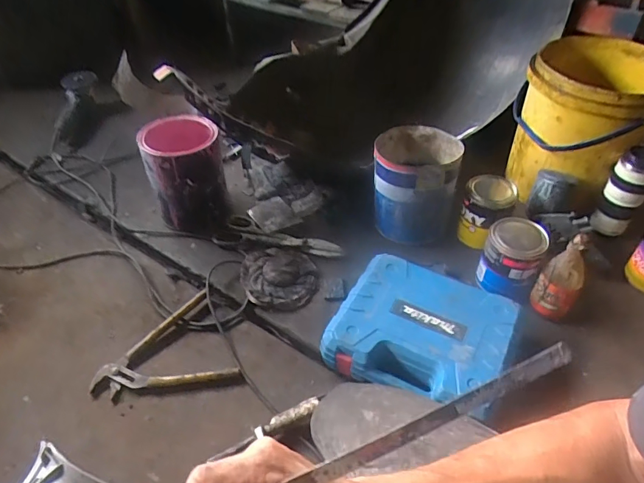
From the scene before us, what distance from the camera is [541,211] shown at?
2.873 ft

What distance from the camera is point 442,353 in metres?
0.680

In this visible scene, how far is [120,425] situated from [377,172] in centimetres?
62.2

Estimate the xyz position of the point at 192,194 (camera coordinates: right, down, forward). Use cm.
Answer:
(-27.0, -9.7, 93.1)

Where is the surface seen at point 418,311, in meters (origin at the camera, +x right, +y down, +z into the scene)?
(0.160, 0.116, 0.737)

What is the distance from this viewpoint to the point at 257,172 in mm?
1107

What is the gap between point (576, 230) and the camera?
2.781 ft

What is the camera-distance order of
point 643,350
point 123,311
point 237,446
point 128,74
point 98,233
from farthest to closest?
point 128,74 → point 98,233 → point 123,311 → point 643,350 → point 237,446

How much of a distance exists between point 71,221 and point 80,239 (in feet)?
0.259

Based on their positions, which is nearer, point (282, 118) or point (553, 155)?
point (553, 155)

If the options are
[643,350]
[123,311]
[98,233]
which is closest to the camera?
[643,350]

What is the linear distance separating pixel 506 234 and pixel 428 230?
17.2cm

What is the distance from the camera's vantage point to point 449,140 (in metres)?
0.884

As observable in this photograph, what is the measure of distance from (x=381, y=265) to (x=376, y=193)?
0.591ft

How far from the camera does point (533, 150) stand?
0.919 m

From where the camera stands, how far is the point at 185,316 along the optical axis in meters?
0.817

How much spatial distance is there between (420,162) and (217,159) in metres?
0.422

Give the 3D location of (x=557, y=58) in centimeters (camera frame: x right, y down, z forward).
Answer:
(44.3, -34.3, 83.6)

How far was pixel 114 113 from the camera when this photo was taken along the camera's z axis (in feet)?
3.908

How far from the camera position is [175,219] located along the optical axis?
3.184ft

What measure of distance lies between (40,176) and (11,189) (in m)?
0.071

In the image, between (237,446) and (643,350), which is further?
(643,350)

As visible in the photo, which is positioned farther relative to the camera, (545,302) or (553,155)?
(553,155)
